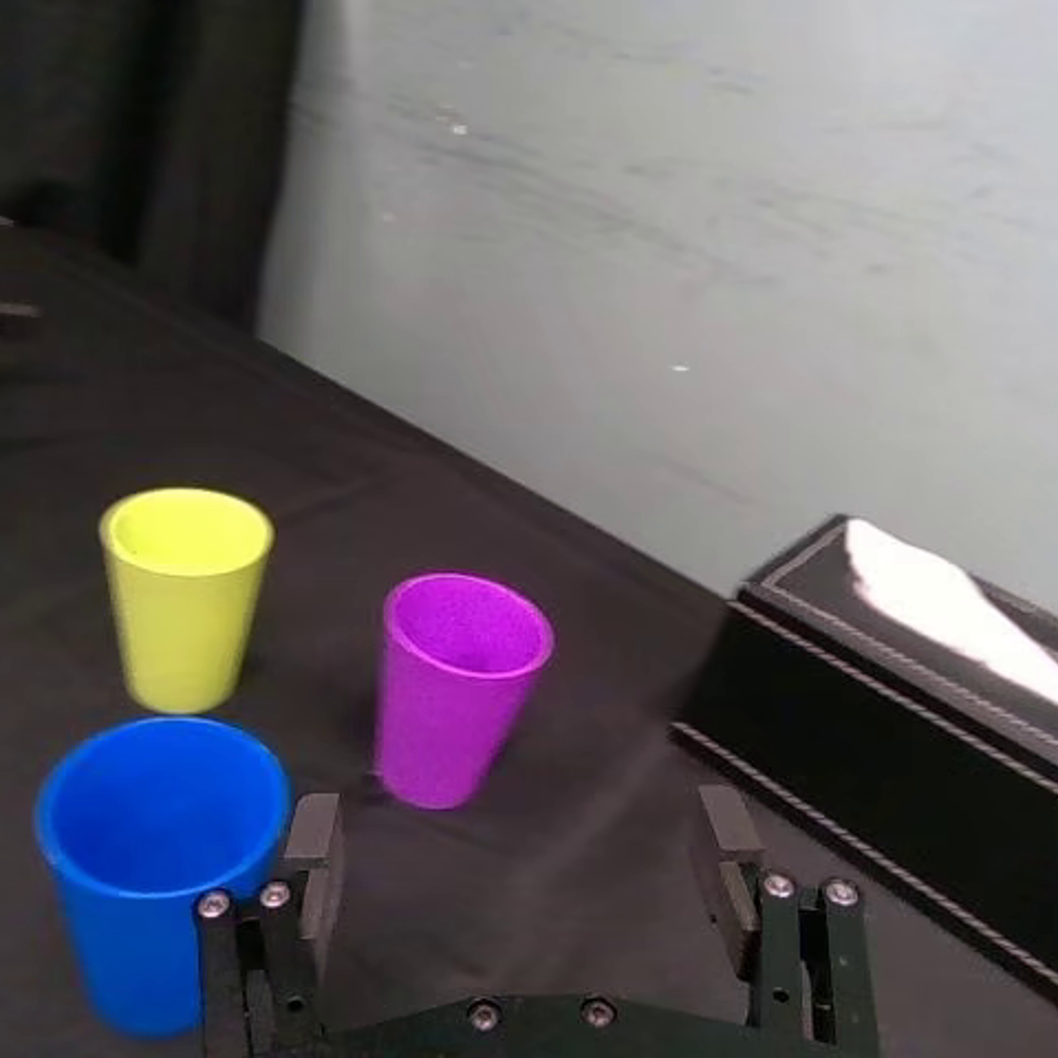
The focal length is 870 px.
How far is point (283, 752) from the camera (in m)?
0.371
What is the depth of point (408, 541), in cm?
53.5
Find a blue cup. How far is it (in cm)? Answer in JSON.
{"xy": [164, 865], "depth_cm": 29.0}
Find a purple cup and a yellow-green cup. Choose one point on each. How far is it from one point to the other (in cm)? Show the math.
Purple cup: pixel (463, 688), depth ≈ 31.3 cm
Yellow-green cup: pixel (186, 596), depth ≈ 33.1 cm
Gap across the image ≈ 11.1 cm
Depth gap = 33.1 - 31.3 = 1.8 cm
Straight-line distance = √(gap across the image² + depth gap²) = √(11.1² + 1.8²) = 11.2 cm
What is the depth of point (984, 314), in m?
0.635
